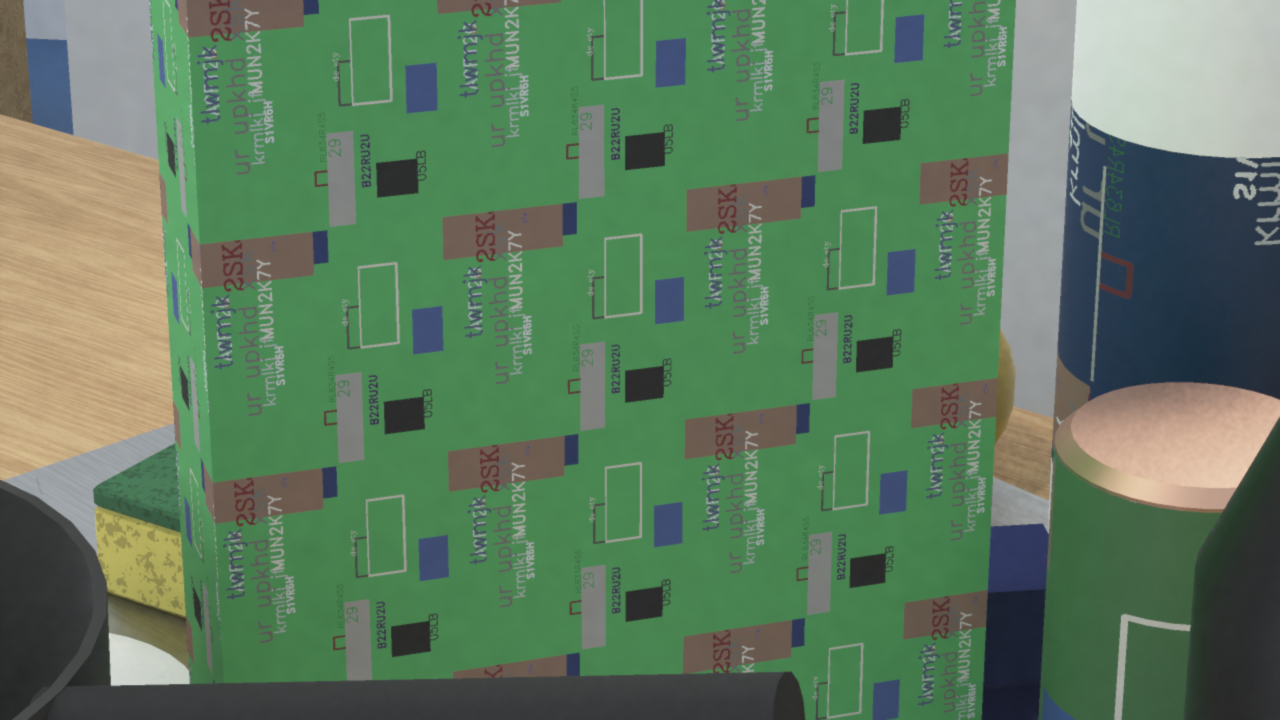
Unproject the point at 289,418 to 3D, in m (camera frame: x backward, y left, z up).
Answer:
(-0.807, 0.085, -0.014)

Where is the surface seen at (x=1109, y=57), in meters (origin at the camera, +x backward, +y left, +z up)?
(-0.937, -0.132, 0.085)

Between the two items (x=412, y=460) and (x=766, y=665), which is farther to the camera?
(x=766, y=665)

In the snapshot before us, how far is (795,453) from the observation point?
0.856 metres

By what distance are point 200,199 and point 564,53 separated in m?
0.093

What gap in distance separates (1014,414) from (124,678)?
341 mm

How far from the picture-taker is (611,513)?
84.6 cm

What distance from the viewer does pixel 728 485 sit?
2.799 feet

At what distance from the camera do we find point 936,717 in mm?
902

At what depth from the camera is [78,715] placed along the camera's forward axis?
0.722 m

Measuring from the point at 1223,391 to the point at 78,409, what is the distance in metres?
0.435

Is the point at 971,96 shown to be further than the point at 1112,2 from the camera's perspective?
No

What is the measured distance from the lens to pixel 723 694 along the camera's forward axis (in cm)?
67.2

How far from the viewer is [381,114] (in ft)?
2.574

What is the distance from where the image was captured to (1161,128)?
93.1 centimetres

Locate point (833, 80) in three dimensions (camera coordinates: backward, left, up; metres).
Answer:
(-0.818, -0.048, 0.069)

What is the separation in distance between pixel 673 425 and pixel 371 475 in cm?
7.9

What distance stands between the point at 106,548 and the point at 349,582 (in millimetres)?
203

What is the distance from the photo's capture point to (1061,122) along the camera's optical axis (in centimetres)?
136.7

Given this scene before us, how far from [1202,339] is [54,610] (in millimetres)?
339
